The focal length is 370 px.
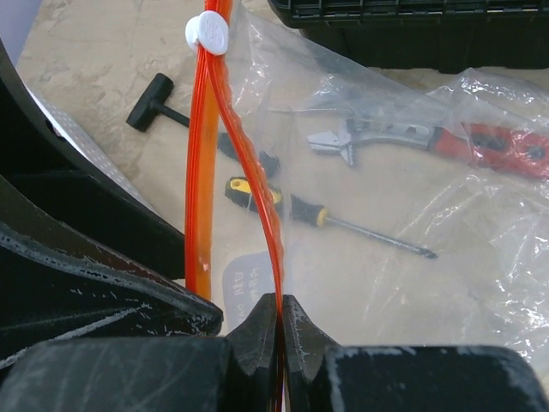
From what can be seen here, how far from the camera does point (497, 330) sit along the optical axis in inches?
10.75

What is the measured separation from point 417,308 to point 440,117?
16.9 centimetres

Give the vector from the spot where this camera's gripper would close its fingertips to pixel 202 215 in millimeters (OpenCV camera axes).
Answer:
(-30, -34, 1)

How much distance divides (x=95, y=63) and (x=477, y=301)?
1.811 ft

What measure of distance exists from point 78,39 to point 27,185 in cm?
53.8

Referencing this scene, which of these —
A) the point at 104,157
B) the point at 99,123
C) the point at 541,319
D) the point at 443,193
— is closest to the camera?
the point at 541,319

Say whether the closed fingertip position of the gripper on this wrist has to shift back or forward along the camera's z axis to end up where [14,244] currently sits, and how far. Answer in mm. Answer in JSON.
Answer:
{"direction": "back", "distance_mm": 64}

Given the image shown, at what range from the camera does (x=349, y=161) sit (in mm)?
347

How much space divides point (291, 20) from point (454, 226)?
21.3 cm

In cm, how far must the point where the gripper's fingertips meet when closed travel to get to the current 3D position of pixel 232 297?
22.2

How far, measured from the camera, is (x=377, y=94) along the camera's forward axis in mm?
353

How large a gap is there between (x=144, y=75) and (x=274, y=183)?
25.5 centimetres

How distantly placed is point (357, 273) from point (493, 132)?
0.166 m

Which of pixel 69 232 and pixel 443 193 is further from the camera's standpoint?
pixel 443 193

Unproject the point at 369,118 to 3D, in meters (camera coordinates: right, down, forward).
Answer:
(0.089, -0.082, 0.348)

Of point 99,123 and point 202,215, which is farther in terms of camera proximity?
point 99,123

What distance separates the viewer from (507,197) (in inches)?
11.63

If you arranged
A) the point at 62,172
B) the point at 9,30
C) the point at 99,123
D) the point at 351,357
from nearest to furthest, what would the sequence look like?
the point at 351,357 < the point at 62,172 < the point at 99,123 < the point at 9,30

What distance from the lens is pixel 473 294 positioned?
28.5 centimetres

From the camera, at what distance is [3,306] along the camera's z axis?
0.098 m

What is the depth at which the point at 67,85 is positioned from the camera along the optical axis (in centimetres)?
53.9

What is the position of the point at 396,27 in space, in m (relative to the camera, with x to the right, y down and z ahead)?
(0.091, -0.133, 0.274)

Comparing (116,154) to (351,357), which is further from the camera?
(116,154)

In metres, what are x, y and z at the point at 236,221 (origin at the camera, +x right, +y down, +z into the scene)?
(-0.038, 0.015, 0.379)

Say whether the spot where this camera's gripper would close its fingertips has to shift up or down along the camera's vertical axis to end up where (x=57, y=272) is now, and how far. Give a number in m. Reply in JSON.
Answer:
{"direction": "up", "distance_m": 0.020}

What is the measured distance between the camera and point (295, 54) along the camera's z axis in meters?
0.361

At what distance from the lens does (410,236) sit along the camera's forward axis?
12.38 inches
